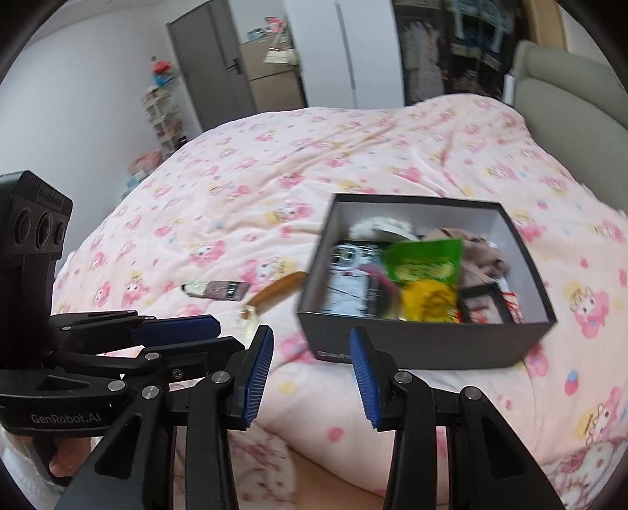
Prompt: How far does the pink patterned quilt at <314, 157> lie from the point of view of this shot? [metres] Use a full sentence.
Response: The pink patterned quilt at <314, 157> appears at a camera distance of 0.687 m.

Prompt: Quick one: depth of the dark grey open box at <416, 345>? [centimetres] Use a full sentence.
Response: The dark grey open box at <416, 345> lies at roughly 22.5 cm from the camera.

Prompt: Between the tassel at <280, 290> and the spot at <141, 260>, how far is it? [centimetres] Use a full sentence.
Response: The vector from the spot at <141, 260> to the tassel at <280, 290> has a length of 39.6 cm.

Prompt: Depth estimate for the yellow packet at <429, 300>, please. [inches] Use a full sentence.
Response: The estimated depth of the yellow packet at <429, 300> from the camera is 9.5 in.

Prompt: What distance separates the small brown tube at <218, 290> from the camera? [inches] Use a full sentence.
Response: The small brown tube at <218, 290> appears at a camera distance of 16.1 in.

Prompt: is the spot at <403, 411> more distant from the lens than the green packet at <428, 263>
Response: No

